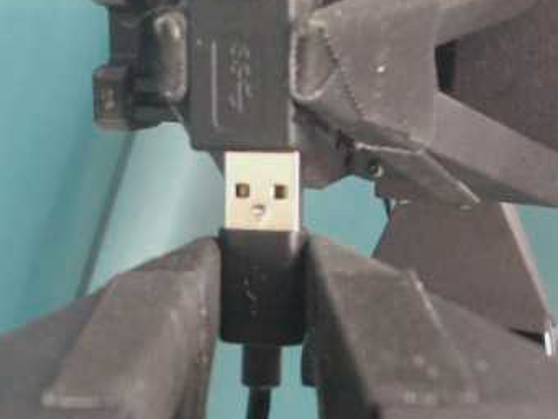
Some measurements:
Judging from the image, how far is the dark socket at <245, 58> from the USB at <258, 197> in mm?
It's about 37 mm.
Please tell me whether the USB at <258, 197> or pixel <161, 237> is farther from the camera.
Pixel <161, 237>, it's more distant.
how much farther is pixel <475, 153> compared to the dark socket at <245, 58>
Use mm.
Around 23 mm deeper.
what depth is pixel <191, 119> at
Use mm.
I'd say 126 mm.
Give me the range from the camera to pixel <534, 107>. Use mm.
Estimated at 164 mm.
